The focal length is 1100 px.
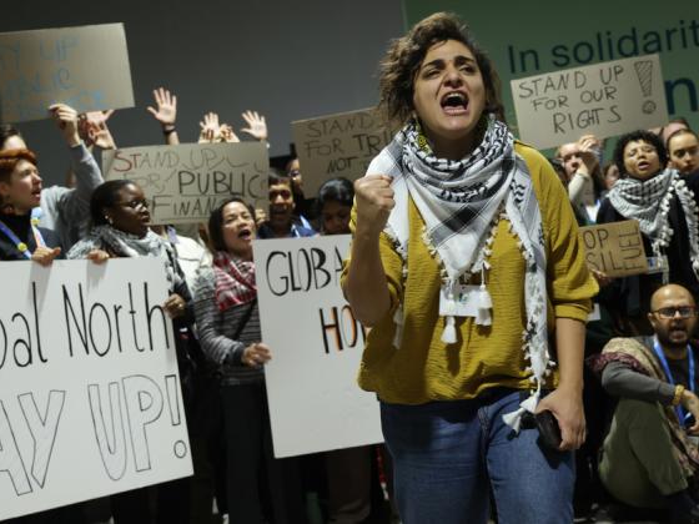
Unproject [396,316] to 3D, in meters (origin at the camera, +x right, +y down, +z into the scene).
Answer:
(0.10, 0.11, 2.32)

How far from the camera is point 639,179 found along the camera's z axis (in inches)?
209

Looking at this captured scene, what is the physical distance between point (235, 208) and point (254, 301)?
0.46 meters

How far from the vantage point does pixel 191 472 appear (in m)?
4.20

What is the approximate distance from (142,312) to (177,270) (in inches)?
21.3

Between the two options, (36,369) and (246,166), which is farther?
(246,166)

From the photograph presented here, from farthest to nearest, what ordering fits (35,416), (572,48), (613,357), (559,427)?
(572,48), (613,357), (35,416), (559,427)

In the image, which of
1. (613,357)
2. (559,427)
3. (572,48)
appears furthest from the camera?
(572,48)

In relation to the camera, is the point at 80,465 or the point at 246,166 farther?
the point at 246,166

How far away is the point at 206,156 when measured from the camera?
551 centimetres

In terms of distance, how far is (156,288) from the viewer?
425 centimetres

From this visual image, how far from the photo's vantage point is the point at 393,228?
236 centimetres

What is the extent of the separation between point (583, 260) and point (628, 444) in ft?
9.11

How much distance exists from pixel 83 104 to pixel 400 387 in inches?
138

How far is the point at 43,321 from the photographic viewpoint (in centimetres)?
385

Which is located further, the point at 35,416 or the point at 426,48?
the point at 35,416

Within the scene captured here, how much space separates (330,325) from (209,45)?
5394 mm

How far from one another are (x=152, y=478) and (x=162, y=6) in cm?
624

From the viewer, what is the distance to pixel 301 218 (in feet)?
19.8

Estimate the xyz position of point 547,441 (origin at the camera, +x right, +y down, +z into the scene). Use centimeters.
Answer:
(39, 35, 218)

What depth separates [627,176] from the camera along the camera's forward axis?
213 inches

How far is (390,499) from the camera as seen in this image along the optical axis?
5296 mm

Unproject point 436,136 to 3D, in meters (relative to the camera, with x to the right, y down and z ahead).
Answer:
(0.19, -0.28, 2.42)
